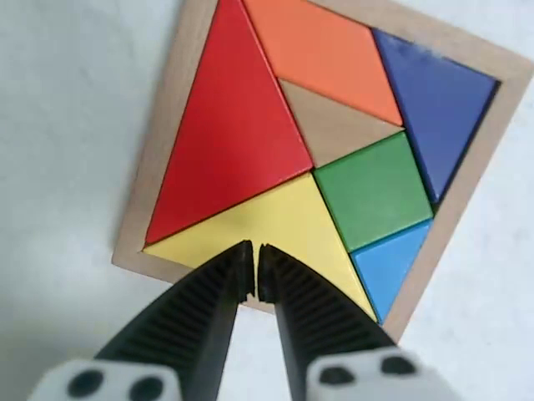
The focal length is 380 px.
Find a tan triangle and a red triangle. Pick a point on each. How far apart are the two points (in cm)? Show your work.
Tan triangle: at (336, 129), depth ≈ 13.2 cm
Red triangle: at (239, 146), depth ≈ 13.5 cm
Offset across the image ≈ 3.5 cm
Depth offset = 13.5 - 13.2 = 0.3 cm
Total distance = √(offset across the image² + depth offset²) = √(3.5² + 0.3²) = 3.5 cm
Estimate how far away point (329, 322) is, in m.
0.090
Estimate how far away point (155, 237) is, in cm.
14.3
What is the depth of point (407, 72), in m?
0.127
